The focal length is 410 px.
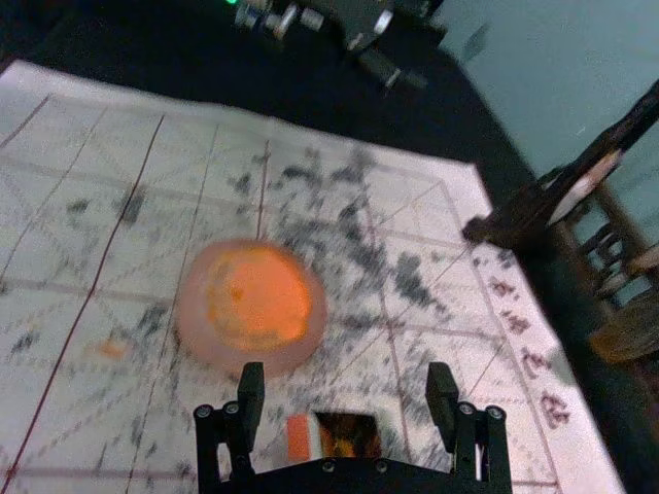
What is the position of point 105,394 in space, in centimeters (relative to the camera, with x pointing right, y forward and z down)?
(-11.7, 21.2, 7.8)

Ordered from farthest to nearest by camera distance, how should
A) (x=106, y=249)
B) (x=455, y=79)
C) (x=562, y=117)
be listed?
1. (x=455, y=79)
2. (x=562, y=117)
3. (x=106, y=249)

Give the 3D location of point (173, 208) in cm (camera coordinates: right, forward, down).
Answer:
(-11.8, 31.0, -3.0)

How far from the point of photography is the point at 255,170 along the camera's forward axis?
36.7 cm

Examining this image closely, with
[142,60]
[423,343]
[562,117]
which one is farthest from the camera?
[562,117]

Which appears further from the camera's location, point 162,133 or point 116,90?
point 116,90

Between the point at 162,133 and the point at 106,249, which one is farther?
the point at 162,133

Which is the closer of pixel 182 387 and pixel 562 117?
pixel 182 387

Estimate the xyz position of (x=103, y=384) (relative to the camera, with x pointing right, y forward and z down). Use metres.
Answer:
(-0.119, 0.215, 0.073)

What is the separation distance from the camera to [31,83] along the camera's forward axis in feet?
1.18

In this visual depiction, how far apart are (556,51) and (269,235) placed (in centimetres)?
47.8

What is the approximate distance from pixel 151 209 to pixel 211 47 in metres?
0.29

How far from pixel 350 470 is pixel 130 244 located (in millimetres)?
236

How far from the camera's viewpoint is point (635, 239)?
27.2 cm

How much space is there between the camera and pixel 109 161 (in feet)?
1.06

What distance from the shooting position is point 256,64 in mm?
506

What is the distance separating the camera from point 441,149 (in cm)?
49.9

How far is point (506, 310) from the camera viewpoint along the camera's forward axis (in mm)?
341

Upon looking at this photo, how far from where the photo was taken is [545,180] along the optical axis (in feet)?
1.12

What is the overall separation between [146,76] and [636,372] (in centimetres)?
48.9

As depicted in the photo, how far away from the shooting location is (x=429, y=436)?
0.25 metres

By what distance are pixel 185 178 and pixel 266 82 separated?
0.21m

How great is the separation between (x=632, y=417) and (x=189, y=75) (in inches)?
20.18
